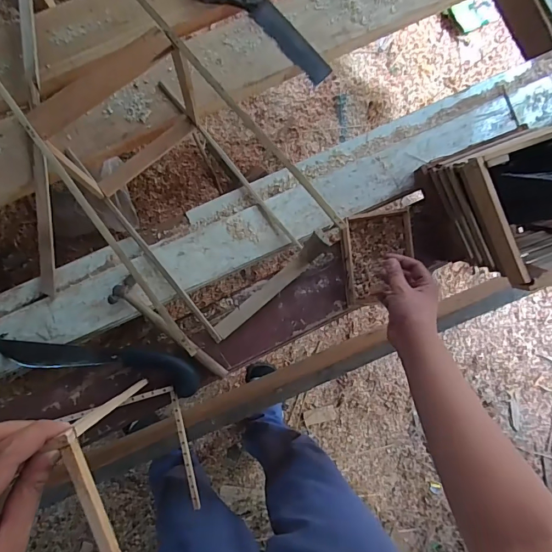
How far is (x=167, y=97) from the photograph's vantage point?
2.335 ft

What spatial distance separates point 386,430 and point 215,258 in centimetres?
97.4

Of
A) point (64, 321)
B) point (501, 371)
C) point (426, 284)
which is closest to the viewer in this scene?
point (426, 284)

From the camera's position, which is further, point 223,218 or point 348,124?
point 348,124

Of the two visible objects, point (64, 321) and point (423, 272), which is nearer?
point (423, 272)

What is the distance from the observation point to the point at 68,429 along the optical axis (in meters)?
0.271

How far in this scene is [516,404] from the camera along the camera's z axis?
53.98 inches

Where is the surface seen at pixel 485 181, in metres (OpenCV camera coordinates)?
(0.286, -0.127, 0.559)

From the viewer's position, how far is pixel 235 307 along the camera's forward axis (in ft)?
2.289

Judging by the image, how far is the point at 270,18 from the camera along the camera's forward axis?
0.732m

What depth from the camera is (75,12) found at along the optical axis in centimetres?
72.1

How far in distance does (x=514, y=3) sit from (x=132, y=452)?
120.3cm

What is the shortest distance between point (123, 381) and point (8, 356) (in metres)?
0.212

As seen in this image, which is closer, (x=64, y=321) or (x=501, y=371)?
(x=64, y=321)

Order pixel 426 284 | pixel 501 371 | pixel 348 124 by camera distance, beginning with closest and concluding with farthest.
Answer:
pixel 426 284, pixel 348 124, pixel 501 371

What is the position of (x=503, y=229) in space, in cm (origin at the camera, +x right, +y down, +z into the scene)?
(31.4, -6.3, 56.3)

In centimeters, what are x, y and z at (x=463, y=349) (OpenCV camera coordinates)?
(63.8, 25.4, 135.3)

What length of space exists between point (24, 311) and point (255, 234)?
43.7 centimetres

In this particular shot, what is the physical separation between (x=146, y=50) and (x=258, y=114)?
705mm

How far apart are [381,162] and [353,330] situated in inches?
26.95

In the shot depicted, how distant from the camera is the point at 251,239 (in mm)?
710

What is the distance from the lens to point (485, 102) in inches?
29.67

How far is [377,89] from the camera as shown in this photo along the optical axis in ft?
3.915
